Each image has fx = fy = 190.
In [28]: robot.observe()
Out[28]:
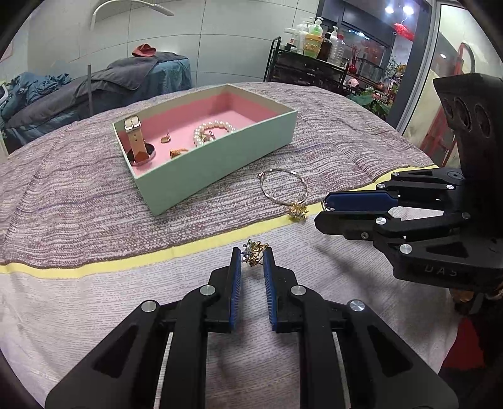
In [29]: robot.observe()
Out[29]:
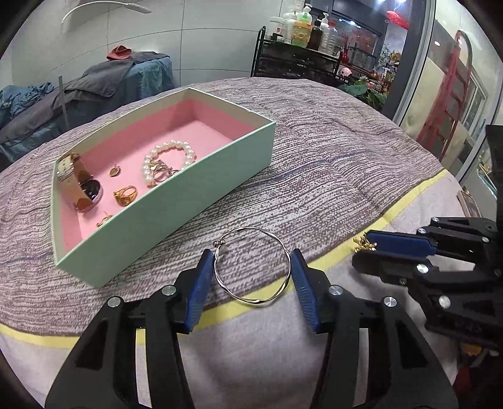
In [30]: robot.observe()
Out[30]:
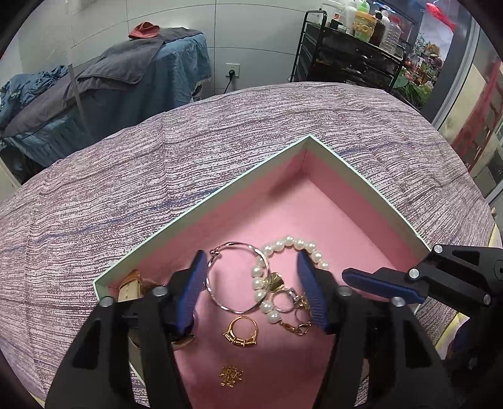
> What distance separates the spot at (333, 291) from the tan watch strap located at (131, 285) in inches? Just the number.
4.4
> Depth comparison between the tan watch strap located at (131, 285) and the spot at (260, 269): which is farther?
spot at (260, 269)
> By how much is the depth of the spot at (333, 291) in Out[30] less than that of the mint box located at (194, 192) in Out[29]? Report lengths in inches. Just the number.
2.2
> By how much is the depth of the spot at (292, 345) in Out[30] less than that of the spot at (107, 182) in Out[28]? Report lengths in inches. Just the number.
2.9
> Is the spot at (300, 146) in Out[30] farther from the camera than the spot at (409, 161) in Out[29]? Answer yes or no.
no
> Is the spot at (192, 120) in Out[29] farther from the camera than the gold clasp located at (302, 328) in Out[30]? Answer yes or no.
yes
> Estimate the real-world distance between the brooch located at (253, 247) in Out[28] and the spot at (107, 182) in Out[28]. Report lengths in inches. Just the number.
7.5
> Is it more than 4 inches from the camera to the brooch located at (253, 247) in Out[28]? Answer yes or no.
yes
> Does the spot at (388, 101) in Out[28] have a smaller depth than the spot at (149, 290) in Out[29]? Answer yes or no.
no
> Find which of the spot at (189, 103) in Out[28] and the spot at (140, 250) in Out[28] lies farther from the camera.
spot at (189, 103) in Out[28]
